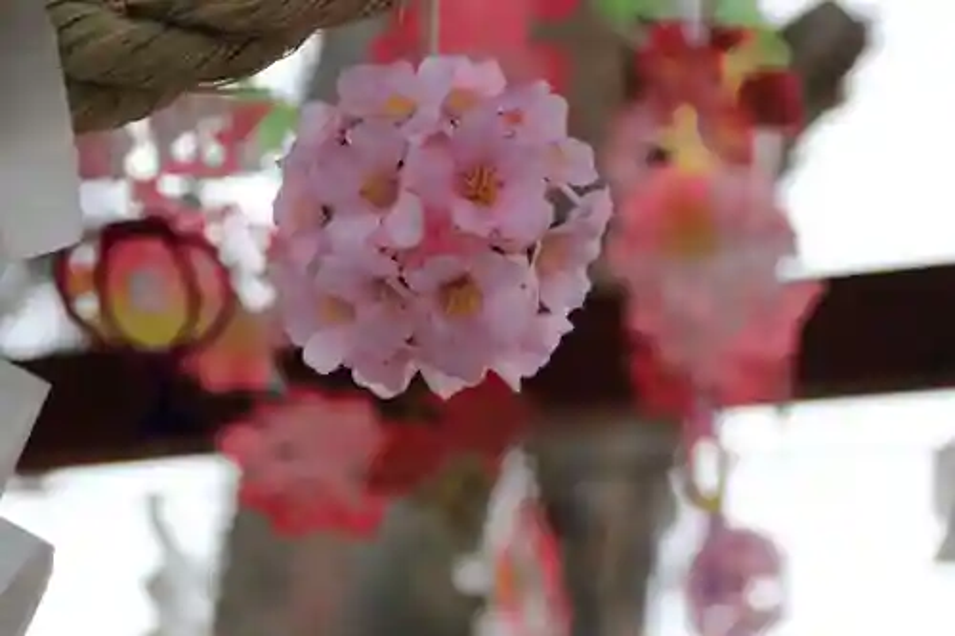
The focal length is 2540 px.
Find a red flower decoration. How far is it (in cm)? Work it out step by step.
Position in the image: (742, 365)
Endpoints: (640, 403), (820, 295)
Span in pixels = √((820 − 640)² + (403 − 295)²) = 210 px
Physical span ≈ 8.4 cm
Distance from the camera = focal length × physical span ÷ span in pixels = 2540 × 8.4 ÷ 210 = 101.6 cm
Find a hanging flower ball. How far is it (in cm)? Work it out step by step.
Position in the image: (434, 226)
Endpoints: (331, 371), (526, 84)
Span in pixels = √((526 − 331)² + (371 − 84)²) = 347 px
Physical span ≈ 10.7 cm
Distance from the camera = focal length × physical span ÷ span in pixels = 2540 × 10.7 ÷ 347 = 78.3 cm
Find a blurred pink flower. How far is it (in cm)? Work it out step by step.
Position in the image: (701, 262)
Endpoints: (680, 367), (721, 169)
Span in pixels = √((721 − 680)² + (367 − 169)²) = 202 px
Physical span ≈ 8.0 cm
Distance from the camera = focal length × physical span ÷ span in pixels = 2540 × 8.0 ÷ 202 = 100.6 cm
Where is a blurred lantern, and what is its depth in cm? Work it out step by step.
Position in the image: (146, 287)
Endpoints: (56, 272), (233, 302)
Span in pixels = √((233 − 56)² + (302 − 272)²) = 180 px
Physical span ≈ 7.1 cm
Distance from the camera = focal length × physical span ÷ span in pixels = 2540 × 7.1 ÷ 180 = 100.2 cm
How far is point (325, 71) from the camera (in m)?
0.990
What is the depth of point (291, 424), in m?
1.003
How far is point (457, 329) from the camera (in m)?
0.785
